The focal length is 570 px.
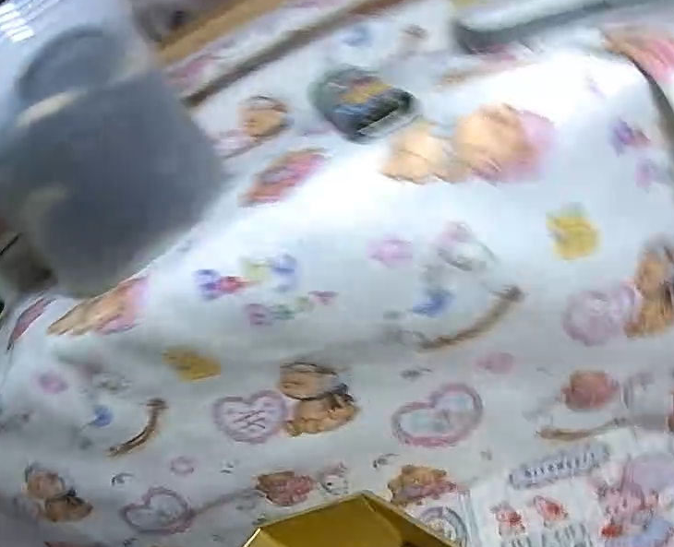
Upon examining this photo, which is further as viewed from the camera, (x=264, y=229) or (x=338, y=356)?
(x=338, y=356)

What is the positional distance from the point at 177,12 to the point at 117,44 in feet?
0.506

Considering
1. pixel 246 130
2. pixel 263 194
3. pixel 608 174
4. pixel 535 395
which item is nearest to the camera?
pixel 608 174

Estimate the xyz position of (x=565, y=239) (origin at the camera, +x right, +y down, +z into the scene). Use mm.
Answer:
(69, -13, 165)

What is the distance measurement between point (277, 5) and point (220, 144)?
76 millimetres

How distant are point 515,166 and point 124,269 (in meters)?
0.131

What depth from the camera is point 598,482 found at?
19.5 cm

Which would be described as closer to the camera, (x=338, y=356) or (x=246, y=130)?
(x=338, y=356)

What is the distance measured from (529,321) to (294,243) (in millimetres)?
80

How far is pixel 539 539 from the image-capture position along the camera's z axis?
0.185 meters

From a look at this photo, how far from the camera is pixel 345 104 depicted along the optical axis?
184 mm

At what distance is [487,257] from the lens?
165 mm

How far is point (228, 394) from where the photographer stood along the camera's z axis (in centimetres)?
19.9

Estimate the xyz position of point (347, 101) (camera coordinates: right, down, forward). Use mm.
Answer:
(3, -58, 184)

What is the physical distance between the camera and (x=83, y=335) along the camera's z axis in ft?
0.594

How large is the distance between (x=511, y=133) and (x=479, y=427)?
11.8 centimetres

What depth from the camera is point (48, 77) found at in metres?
0.156

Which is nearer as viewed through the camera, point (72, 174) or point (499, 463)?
point (72, 174)

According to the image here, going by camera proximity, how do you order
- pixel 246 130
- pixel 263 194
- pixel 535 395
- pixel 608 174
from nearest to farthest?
pixel 608 174
pixel 263 194
pixel 535 395
pixel 246 130

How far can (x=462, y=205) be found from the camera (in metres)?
0.159

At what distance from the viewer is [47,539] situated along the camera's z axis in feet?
0.773

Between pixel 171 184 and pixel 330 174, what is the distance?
0.059 m

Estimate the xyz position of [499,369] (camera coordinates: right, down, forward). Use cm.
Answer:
(5.8, 3.3, 19.6)
